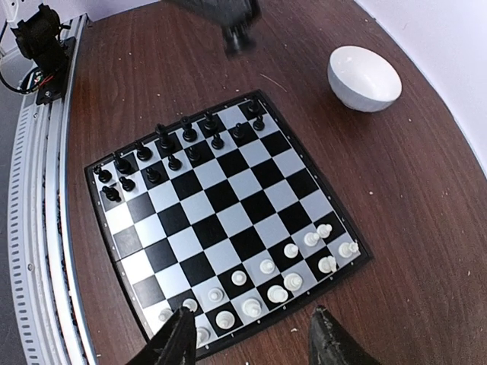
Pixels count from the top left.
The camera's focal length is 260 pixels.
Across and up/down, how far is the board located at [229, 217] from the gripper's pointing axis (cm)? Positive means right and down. (-2.3, +6.9)
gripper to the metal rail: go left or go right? left
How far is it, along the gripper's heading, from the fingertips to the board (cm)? 19.0
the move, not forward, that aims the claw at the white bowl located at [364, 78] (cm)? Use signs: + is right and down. (+19.6, -9.1)
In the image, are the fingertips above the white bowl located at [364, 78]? no
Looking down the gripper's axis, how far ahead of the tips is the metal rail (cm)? 17.1
